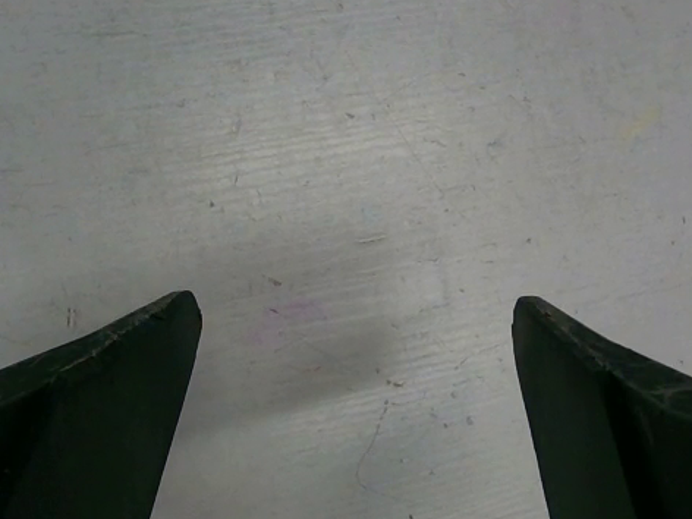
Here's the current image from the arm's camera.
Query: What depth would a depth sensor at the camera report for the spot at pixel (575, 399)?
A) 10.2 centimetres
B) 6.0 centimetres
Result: A) 10.2 centimetres
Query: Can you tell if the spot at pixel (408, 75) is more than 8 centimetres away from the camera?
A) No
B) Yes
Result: B) Yes
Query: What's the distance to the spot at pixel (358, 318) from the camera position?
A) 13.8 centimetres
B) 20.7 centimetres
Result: B) 20.7 centimetres
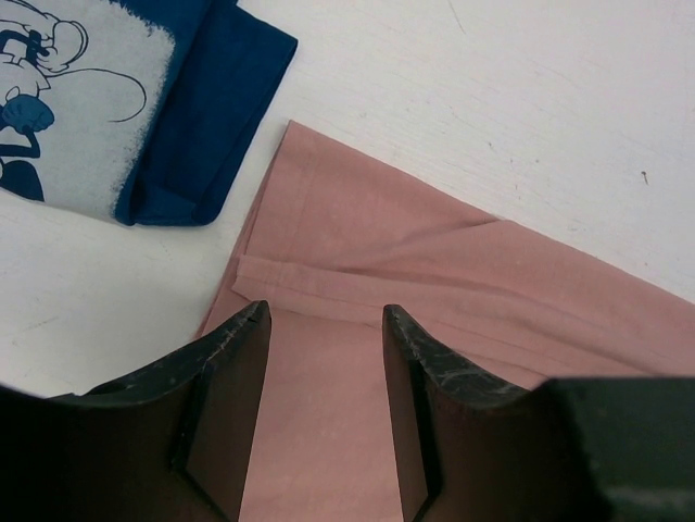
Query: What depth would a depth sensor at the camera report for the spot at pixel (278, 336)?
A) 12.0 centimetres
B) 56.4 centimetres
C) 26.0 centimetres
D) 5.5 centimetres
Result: C) 26.0 centimetres
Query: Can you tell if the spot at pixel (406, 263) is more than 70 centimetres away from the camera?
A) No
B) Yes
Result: A) No
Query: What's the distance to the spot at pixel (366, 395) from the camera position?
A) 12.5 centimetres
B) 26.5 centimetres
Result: B) 26.5 centimetres
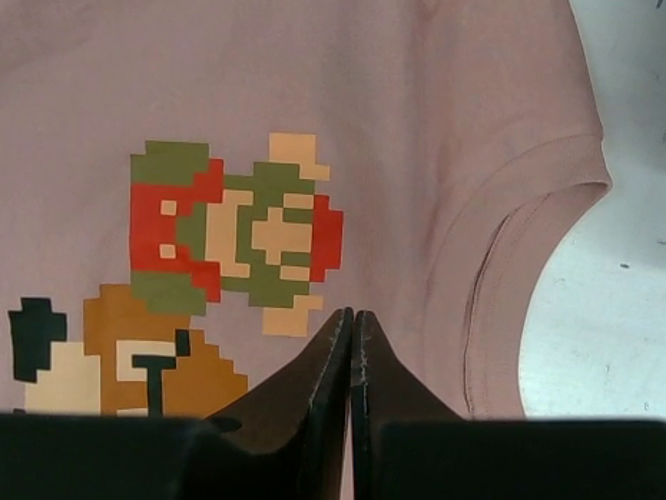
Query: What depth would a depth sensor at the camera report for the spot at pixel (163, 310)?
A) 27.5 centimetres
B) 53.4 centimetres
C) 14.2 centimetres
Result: A) 27.5 centimetres
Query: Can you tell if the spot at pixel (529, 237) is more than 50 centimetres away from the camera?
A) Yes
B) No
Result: B) No
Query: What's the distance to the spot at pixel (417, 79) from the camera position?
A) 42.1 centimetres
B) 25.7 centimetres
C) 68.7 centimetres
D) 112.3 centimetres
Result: B) 25.7 centimetres
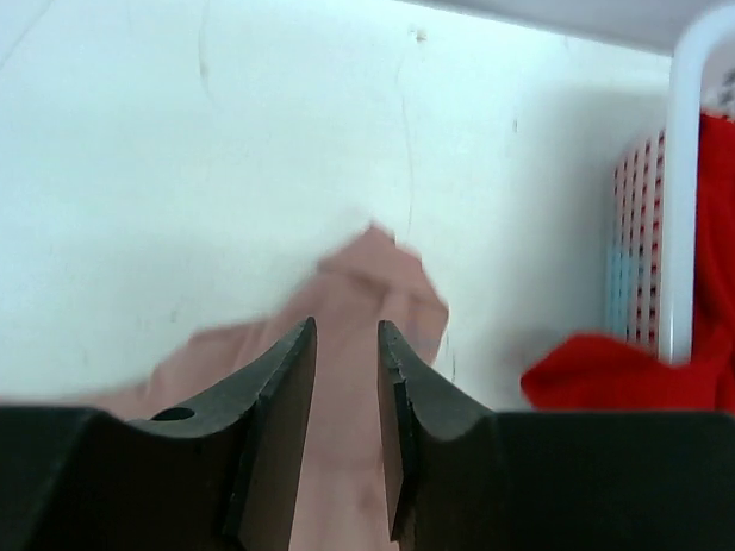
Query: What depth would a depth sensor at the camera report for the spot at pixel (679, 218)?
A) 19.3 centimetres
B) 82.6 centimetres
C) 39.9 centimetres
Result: A) 19.3 centimetres
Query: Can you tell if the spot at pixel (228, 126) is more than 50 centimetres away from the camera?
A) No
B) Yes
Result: A) No
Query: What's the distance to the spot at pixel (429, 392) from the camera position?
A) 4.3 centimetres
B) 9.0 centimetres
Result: B) 9.0 centimetres
